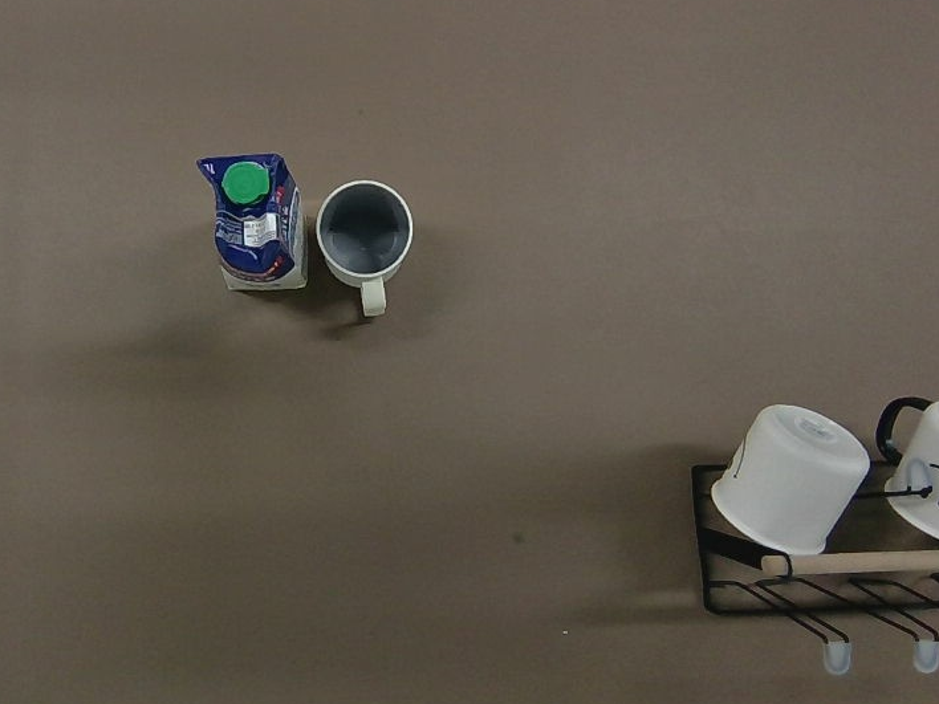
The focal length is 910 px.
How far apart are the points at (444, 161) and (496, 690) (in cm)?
49.1
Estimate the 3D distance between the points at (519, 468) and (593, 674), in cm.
19.3
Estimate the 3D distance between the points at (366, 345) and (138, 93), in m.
0.330
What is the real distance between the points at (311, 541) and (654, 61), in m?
0.564
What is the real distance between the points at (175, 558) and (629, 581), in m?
0.416
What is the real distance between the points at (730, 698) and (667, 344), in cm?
32.2
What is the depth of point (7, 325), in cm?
85.3
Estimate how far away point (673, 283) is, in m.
0.857
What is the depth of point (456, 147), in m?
0.874
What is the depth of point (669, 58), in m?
0.882
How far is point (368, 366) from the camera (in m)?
0.851
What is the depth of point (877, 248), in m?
0.856
